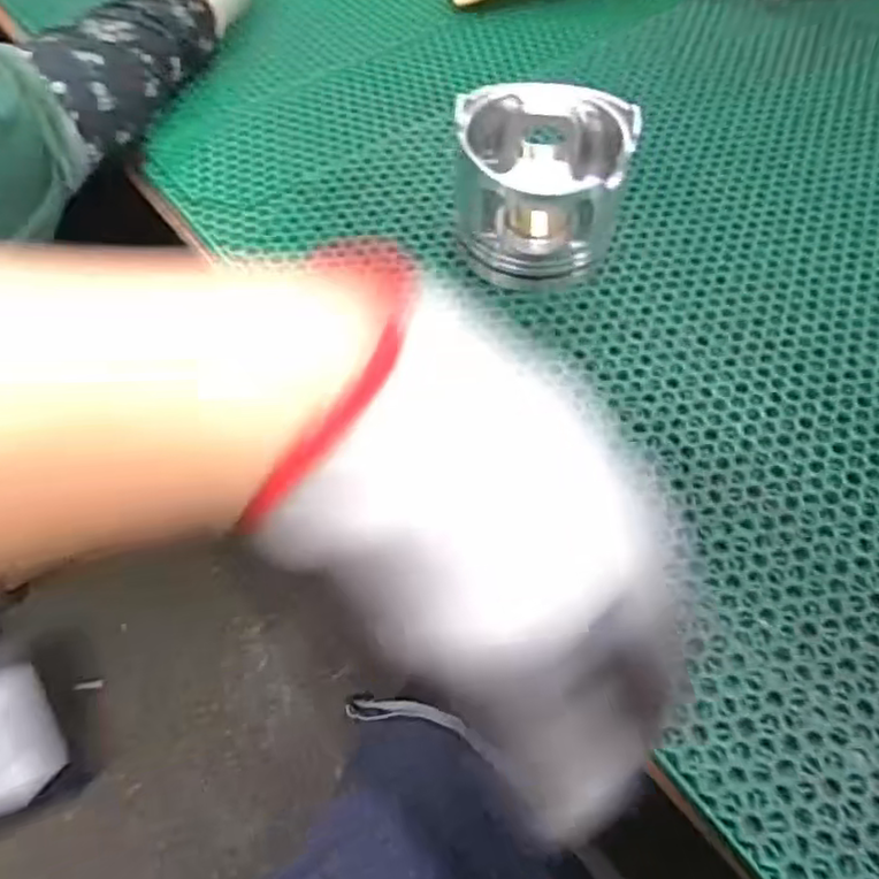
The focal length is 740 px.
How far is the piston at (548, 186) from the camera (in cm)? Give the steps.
Opposite edges: (552, 82), (552, 287)
True size ≈ 14.0 cm
Size in the image = 287 − 82 = 205 px
Depth = focal length × true size ÷ size in the image = 740 × 14.0 ÷ 205 = 50.5 cm
